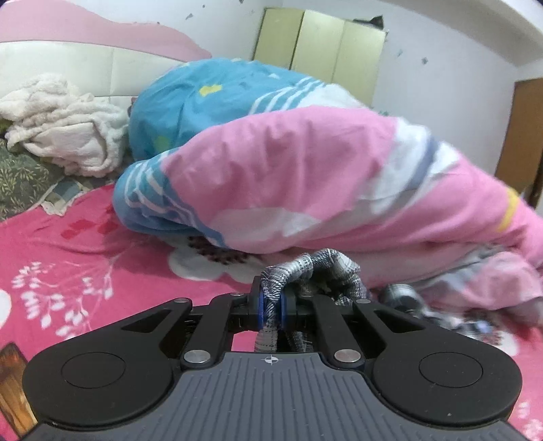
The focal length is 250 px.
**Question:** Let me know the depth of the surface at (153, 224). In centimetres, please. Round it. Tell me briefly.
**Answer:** From where the picture was taken, the surface at (153, 224) is about 33 cm away.

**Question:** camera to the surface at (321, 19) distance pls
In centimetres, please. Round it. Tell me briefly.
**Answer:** From where the picture was taken, the surface at (321, 19) is about 152 cm away.

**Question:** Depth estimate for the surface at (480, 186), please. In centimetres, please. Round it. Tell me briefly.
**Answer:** Along the camera's viewing axis, the surface at (480, 186) is 35 cm out.

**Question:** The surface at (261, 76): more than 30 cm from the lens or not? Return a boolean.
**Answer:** True

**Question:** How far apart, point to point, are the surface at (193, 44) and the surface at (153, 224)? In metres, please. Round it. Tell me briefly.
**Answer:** The surface at (193, 44) and the surface at (153, 224) sit about 1.17 m from each other.

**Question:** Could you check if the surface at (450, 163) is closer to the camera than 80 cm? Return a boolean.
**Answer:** True

